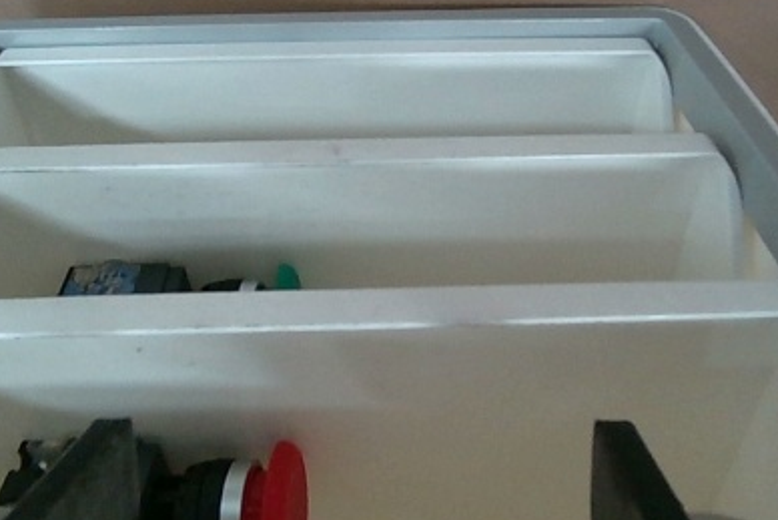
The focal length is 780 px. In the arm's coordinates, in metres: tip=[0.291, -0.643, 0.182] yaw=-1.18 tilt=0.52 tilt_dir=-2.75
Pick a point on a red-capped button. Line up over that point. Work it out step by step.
Red-capped button: pixel (269, 494)
Where the gripper would land: (370, 351)
Gap right in the image ≈ -0.028 m
Gap up in the image ≈ -0.041 m
Image right, in the arm's axes = (cos(yaw), sin(yaw)) = (cos(-1.18), sin(-1.18)) = (0.381, -0.925)
Image up, in the arm's axes = (-sin(yaw), cos(yaw)) = (0.925, 0.381)
Move = gap right × image right + gap up × image up = -0.028 × (0.381, -0.925) + (-0.041) × (0.925, 0.381) = (-0.049, 0.010) m
New position = tip + move = (0.291, -0.643) + (-0.049, 0.010) = (0.242, -0.633) m
Length of the move = √((-0.049)² + 0.010²) = 0.050 m
Lined up already (within 0.02 m)? 0.050 ≥ 0.02, so no
